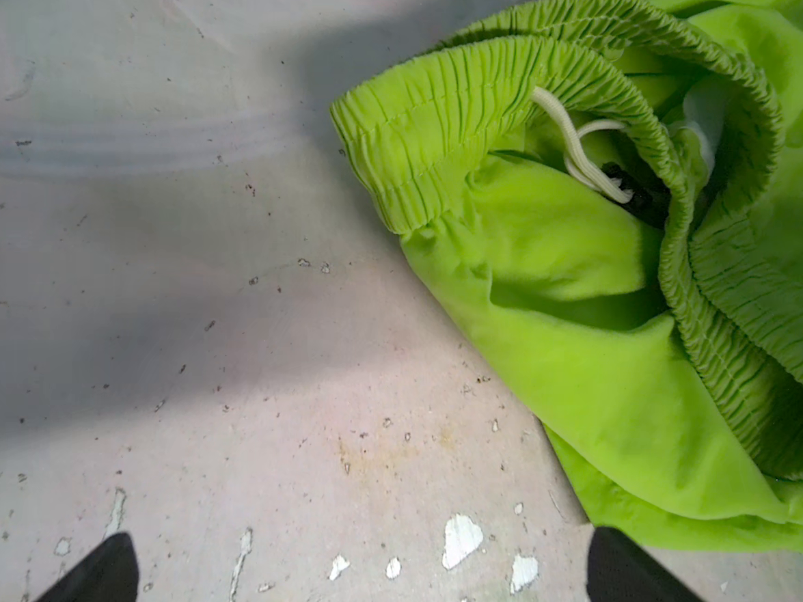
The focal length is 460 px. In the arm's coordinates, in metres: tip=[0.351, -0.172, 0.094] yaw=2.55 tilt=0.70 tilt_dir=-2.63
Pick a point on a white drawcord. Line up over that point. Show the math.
White drawcord: pixel (573, 143)
Spot straight below the gripper: (274, 460)
Error right in the image ≈ 0.109 m
Error up in the image ≈ 0.115 m
Image right, in the arm's axes = (cos(yaw), sin(yaw)) = (cos(2.55), sin(2.55)) = (-0.830, 0.558)
Image up, in the arm's axes = (-sin(yaw), cos(yaw)) = (-0.558, -0.830)
Move = error right × image right + error up × image up = 0.109 × (-0.830, 0.558) + 0.115 × (-0.558, -0.830) = (-0.155, -0.035) m
Target = tip + move = (0.351, -0.172) + (-0.155, -0.035) = (0.196, -0.207) m
Length of the move = √((-0.155)² + (-0.035)²) = 0.159 m
Lined up before moving (within 0.02 m)? 0.159 ≥ 0.02, so no
